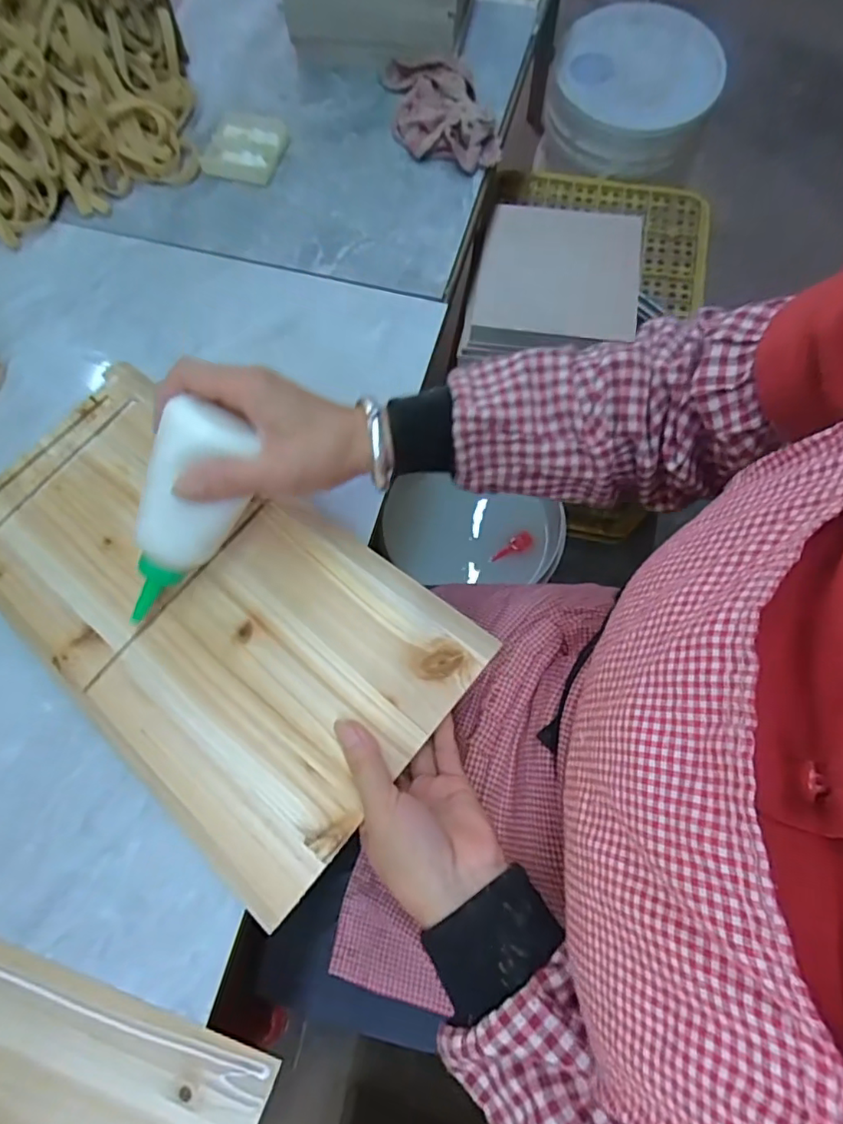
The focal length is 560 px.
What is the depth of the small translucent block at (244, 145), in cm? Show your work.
Edges: (203, 151), (286, 151)
Actual size ≈ 8.3 cm
Size in the image = 286 − 203 = 83 px
Depth = focal length × actual size ÷ size in the image = 560 × 8.3 ÷ 83 = 56.0 cm
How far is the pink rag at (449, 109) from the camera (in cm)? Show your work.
Edges: (393, 127), (496, 127)
Actual size ≈ 10.2 cm
Size in the image = 496 − 393 = 103 px
Depth = focal length × actual size ÷ size in the image = 560 × 10.2 ÷ 103 = 55.5 cm
